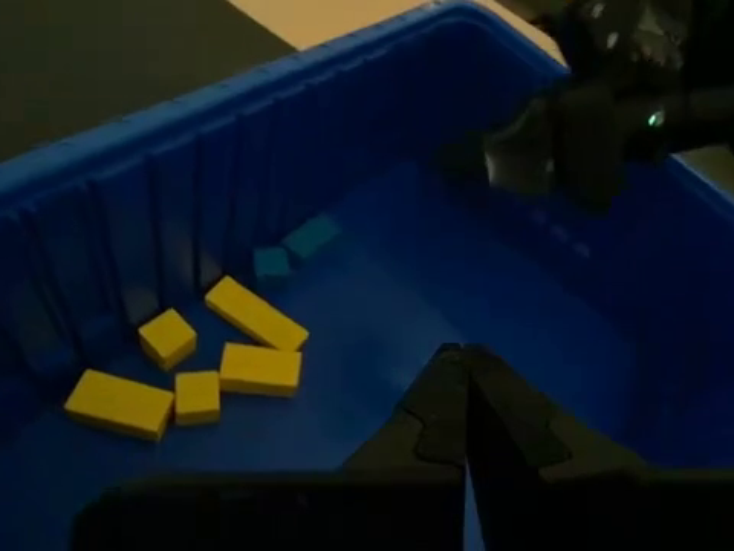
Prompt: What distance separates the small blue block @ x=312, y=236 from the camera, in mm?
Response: About 485 mm from the camera.

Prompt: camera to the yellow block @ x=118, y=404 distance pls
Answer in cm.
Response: Looks like 32.7 cm.

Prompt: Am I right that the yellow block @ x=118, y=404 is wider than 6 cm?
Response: no

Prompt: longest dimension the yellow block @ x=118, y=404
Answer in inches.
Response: close to 2.4 in

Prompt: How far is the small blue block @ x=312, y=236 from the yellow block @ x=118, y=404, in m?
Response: Around 0.223 m.

